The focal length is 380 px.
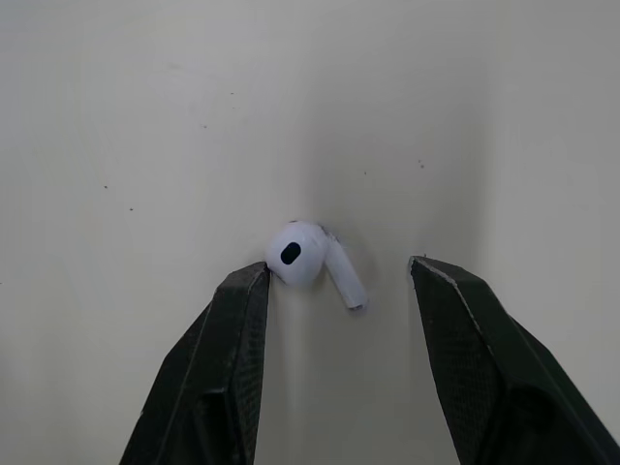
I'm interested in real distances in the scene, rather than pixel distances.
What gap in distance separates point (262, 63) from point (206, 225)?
0.151 feet

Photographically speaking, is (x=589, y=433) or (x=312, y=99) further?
(x=312, y=99)

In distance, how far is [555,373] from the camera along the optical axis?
0.203 feet

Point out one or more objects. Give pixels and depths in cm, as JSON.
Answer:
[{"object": "loose earbud", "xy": [305, 256], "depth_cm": 9.8}]

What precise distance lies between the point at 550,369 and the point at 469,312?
0.015m

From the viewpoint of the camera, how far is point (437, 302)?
3.45 inches

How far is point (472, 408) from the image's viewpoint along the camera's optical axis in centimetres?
6.8

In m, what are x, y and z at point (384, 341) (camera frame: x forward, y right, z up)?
(0.107, 0.021, -0.031)

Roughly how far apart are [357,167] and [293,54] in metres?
0.035

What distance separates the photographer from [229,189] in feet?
0.338

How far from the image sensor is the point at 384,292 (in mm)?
105

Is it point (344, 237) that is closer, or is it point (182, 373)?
point (182, 373)

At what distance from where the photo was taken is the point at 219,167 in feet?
0.337

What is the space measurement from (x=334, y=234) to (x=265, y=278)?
2.2cm

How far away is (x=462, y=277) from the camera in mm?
83

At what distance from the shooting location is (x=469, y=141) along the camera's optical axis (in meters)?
0.103

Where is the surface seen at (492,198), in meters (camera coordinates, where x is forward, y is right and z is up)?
(0.104, 0.051, 0.010)
